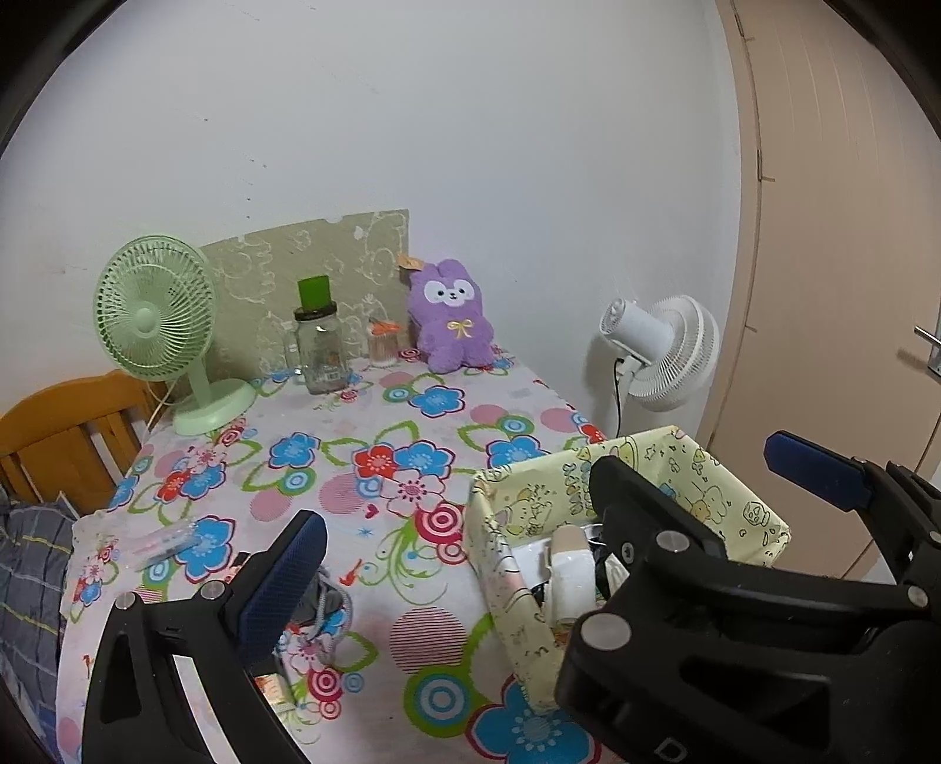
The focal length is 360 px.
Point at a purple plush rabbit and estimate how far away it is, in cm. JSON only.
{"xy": [446, 306], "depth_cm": 60.7}
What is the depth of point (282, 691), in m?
0.17
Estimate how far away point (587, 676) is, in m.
0.04
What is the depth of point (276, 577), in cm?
7.8
